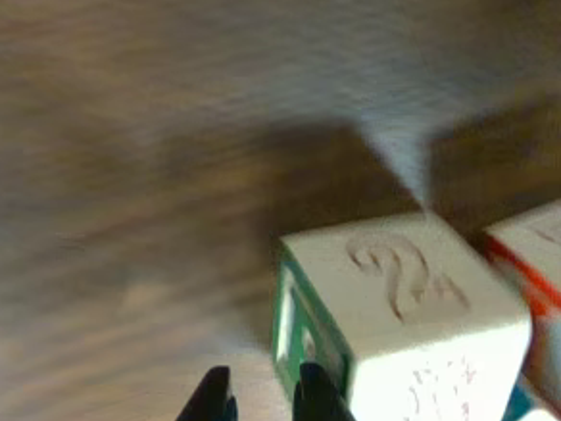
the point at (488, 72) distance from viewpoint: 10.7 cm
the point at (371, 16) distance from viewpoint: 9.4 cm
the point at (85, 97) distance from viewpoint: 8.5 cm
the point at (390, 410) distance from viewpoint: 9.3 cm
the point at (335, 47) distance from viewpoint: 9.4 cm
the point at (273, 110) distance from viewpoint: 9.6 cm
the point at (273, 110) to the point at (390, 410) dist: 4.8 cm
